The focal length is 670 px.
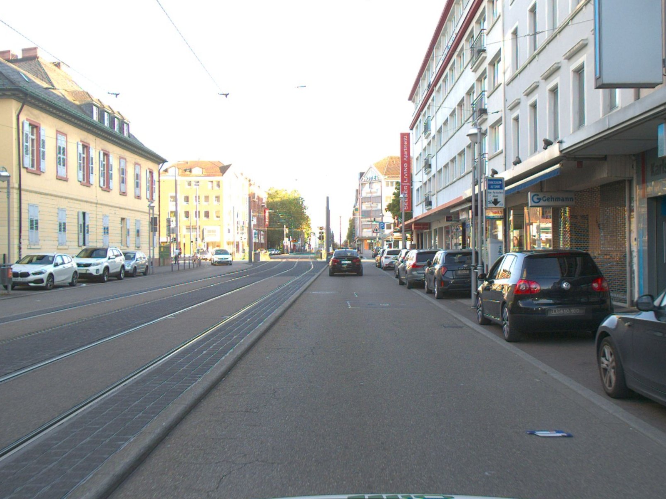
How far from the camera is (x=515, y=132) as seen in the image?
2691cm

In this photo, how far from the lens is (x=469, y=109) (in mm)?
37254

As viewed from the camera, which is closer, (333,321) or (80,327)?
(80,327)

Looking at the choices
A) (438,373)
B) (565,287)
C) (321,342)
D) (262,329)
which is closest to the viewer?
(438,373)

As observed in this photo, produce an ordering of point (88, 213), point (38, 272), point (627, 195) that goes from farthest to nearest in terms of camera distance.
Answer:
point (88, 213)
point (38, 272)
point (627, 195)

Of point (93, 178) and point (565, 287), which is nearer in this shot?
point (565, 287)

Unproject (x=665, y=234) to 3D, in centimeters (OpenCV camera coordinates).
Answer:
(734, -32, 1448)

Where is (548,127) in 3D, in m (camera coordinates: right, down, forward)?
(7.18, -3.88, 22.08)

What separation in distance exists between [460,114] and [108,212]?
24.6 m

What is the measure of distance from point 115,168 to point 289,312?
35.7 meters

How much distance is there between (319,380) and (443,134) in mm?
40148

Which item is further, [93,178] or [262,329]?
[93,178]

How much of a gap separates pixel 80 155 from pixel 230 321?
3185 centimetres

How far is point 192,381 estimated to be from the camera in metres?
7.43

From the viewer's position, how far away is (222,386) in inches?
300

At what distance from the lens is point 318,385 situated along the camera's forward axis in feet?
25.3

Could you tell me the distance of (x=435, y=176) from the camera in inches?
2058

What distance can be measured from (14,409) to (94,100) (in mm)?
44534

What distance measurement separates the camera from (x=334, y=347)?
10.7 meters

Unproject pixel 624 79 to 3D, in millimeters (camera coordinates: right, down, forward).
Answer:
(5933, -3294, 13376)

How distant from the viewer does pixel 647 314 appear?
20.3 ft

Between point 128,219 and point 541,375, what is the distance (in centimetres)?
4653

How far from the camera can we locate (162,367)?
8442 mm
